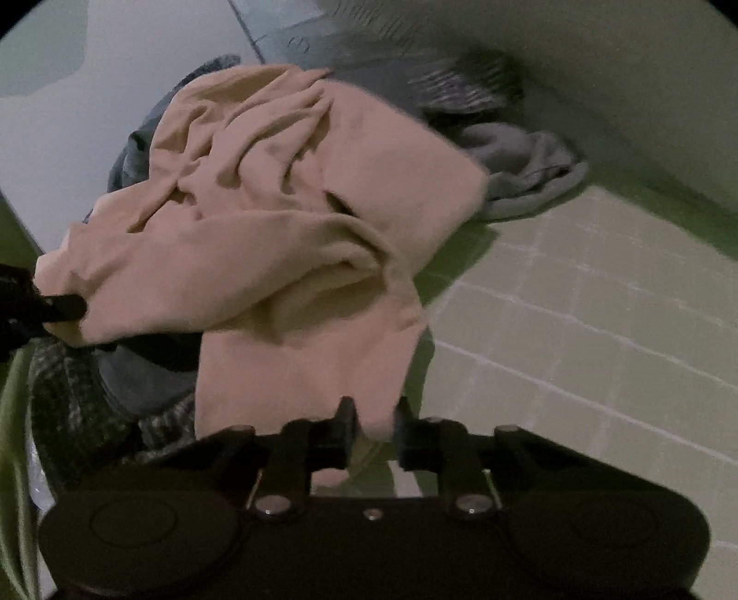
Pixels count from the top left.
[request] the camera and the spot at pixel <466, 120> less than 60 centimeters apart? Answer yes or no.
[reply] yes
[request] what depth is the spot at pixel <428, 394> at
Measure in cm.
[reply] I'd estimate 18.2 centimeters.
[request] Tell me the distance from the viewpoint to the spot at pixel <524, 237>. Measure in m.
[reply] About 0.242 meters from the camera.
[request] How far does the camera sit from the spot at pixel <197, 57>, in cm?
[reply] That's 27.6 centimeters.
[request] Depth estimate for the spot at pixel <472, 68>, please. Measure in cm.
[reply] The depth is 25.8 centimeters.
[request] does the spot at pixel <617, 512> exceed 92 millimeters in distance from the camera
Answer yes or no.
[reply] no
